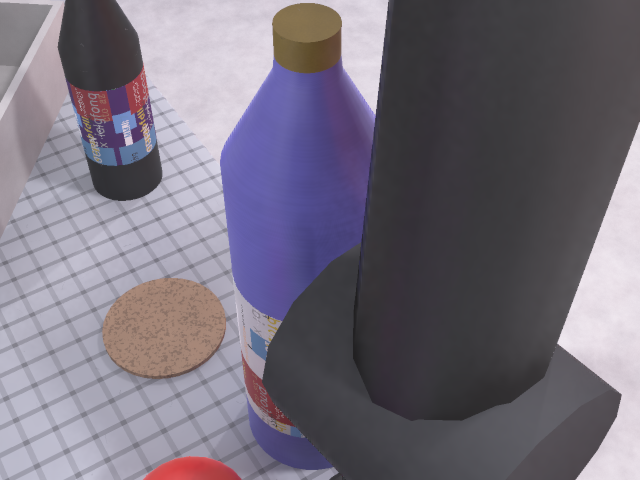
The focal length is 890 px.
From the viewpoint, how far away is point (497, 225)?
260 millimetres

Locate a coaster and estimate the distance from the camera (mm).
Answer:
(164, 328), 657 mm

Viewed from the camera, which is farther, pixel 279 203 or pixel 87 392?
pixel 87 392

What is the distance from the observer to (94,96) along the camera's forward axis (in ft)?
2.21

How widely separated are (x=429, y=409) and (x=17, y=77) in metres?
0.55

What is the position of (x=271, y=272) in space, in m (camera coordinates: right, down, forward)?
(-0.024, 0.016, 0.445)

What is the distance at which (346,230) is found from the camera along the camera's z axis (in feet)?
1.38

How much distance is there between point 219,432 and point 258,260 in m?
0.20

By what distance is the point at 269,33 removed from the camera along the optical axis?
84.24 inches

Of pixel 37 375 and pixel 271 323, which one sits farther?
pixel 37 375

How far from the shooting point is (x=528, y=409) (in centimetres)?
32.5

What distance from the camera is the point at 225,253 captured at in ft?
2.34

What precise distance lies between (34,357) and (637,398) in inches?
42.83

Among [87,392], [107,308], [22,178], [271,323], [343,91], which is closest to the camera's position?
[343,91]

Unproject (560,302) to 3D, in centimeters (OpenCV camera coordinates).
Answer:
(8.0, 2.1, 29.7)

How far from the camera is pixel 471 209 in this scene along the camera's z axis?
0.846 feet

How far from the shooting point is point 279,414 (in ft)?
1.78

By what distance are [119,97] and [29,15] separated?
0.715 feet
